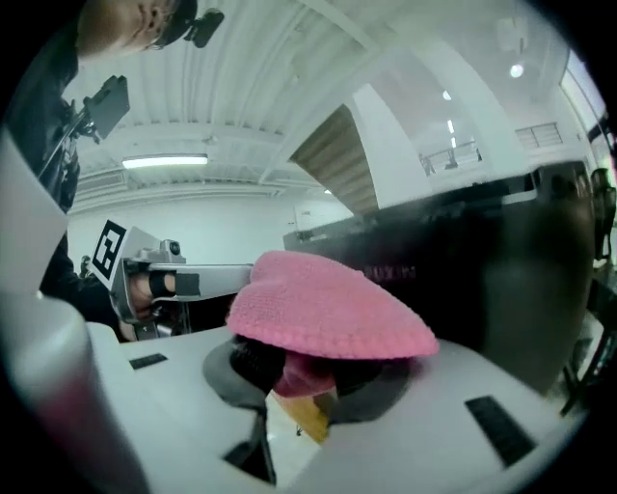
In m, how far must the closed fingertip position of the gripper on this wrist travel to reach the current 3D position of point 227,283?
0.068

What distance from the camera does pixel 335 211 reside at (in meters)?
4.881

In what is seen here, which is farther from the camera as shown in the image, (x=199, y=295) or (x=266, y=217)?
(x=266, y=217)

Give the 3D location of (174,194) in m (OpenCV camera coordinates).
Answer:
(-2.546, -0.980, 2.195)

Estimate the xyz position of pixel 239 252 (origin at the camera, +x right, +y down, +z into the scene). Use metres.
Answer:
(-1.476, 0.176, 3.103)

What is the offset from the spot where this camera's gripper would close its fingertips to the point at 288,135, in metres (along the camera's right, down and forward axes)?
(-0.225, -1.584, 1.652)

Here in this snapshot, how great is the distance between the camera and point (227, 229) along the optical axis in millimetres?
2980

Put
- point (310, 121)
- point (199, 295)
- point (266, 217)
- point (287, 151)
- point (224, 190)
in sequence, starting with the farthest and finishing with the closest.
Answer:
point (266, 217), point (224, 190), point (287, 151), point (310, 121), point (199, 295)

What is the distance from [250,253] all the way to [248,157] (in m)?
2.023

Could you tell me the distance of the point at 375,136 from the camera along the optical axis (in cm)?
120.6

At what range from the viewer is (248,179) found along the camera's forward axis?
309.7cm

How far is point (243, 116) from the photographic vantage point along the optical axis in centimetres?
144.4

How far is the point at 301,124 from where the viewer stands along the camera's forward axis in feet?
5.101

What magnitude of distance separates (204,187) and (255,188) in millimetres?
1064

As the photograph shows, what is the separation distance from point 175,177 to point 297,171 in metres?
2.552

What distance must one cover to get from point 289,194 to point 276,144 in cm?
201.8

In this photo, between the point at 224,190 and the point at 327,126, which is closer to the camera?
the point at 327,126

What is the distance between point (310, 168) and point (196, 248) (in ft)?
9.217

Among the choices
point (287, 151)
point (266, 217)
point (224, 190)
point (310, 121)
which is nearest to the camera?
point (310, 121)

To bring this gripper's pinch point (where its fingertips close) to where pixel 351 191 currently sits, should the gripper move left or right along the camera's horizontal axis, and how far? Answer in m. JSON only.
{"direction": "right", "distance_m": 0.954}

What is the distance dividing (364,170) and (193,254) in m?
3.659

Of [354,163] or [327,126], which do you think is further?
[354,163]

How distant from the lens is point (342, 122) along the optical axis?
1.608 metres

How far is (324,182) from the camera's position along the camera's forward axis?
2.817 m

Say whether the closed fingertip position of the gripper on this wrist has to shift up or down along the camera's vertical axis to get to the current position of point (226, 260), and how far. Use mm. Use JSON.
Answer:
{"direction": "down", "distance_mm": 305}

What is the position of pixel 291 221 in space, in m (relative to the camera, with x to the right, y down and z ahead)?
(-0.375, -0.634, 3.945)

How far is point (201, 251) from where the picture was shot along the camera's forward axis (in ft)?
8.649
